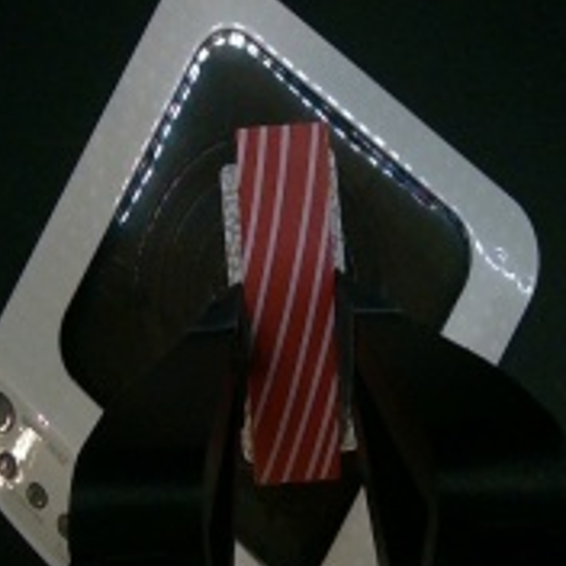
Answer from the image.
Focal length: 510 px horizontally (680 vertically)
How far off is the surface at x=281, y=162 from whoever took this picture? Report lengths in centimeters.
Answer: 12.9
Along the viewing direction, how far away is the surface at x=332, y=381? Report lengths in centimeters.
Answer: 13.3
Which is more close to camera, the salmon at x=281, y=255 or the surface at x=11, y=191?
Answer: salmon at x=281, y=255
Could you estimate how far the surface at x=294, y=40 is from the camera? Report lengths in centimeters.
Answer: 18.0
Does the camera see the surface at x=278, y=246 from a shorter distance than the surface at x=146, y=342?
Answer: Yes.
